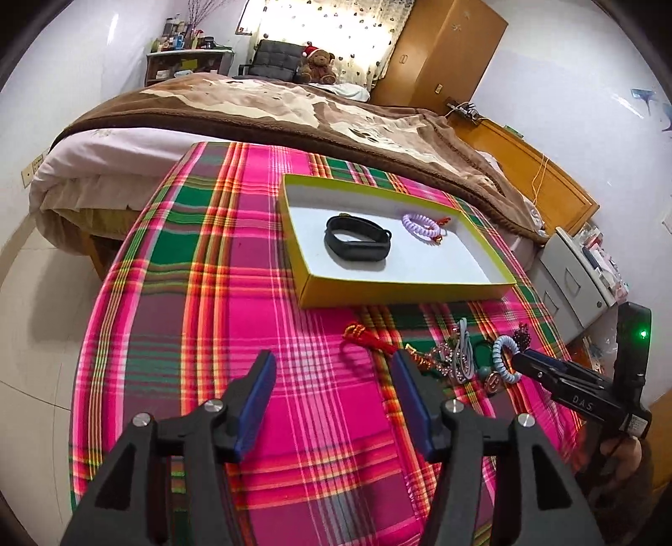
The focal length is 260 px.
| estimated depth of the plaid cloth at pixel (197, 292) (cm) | 16 |
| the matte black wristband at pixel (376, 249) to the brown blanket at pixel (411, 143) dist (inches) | 47 |
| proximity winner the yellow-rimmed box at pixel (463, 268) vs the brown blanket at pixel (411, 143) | yellow-rimmed box |
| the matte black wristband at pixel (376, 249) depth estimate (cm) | 23 |
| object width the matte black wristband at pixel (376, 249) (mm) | 63 |
